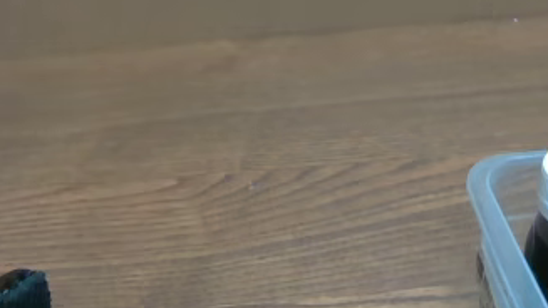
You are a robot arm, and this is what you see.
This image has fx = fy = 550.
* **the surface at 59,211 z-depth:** 15.3 in.
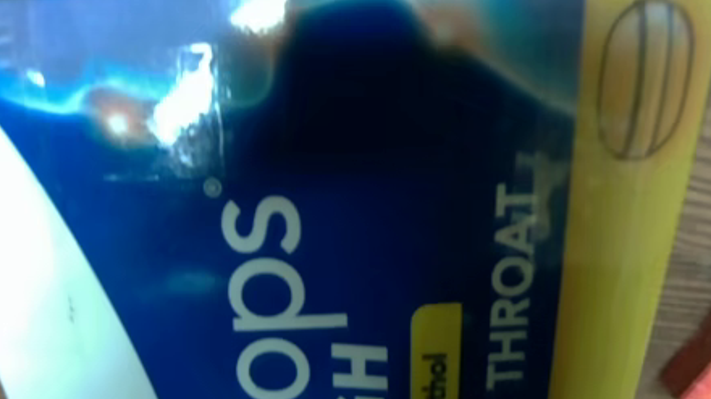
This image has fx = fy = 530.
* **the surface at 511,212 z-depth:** 2.1 in.
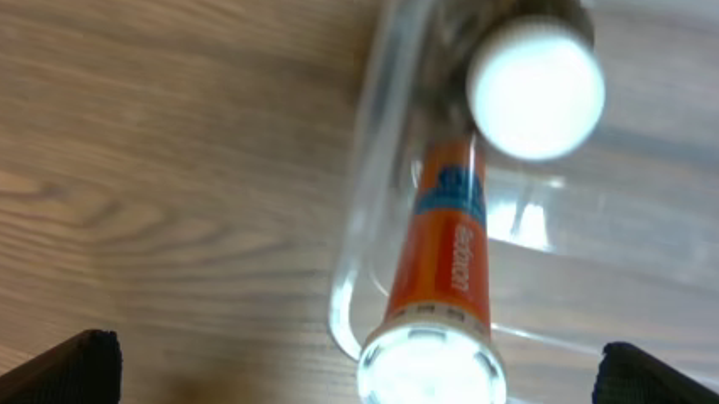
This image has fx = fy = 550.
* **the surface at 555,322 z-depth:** 10.8 in.
